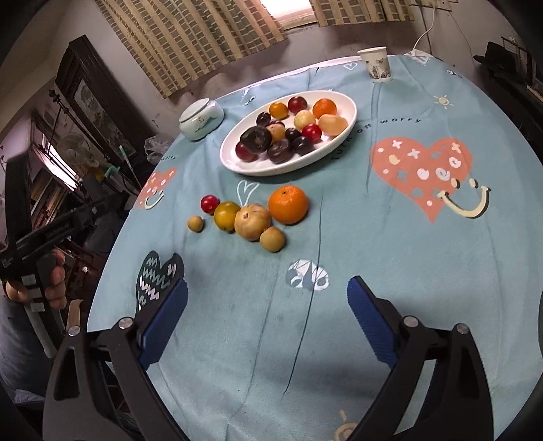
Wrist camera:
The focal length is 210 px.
In terms of distance to the camera, which is greater: point x=421, y=203 or point x=350, y=378?
1: point x=421, y=203
2: point x=350, y=378
1
In terms of distance to the camera, which is greater: point x=416, y=280 or point x=299, y=241?
1: point x=416, y=280
2: point x=299, y=241
2
In terms of distance to the camera, which is greater: point x=210, y=92 or point x=362, y=315?
1: point x=210, y=92
2: point x=362, y=315
1
How far is it from point x=362, y=315 over to point x=210, y=92?
1: 100 inches
2: 56 inches
2
Point x=231, y=82 is how far from the camera?
1: 23 inches
2: 13 inches
3: 41 inches
4: 8 inches
3
